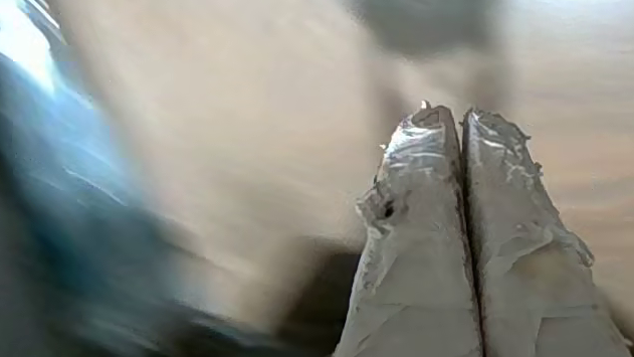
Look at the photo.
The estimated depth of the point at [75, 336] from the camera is 87.1 cm.
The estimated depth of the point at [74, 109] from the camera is 79.6 cm.
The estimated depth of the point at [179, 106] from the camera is 74.3 cm.
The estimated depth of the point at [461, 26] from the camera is 53.5 cm.
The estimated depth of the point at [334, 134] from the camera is 65.0 cm.
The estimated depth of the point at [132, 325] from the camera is 88.6 cm.
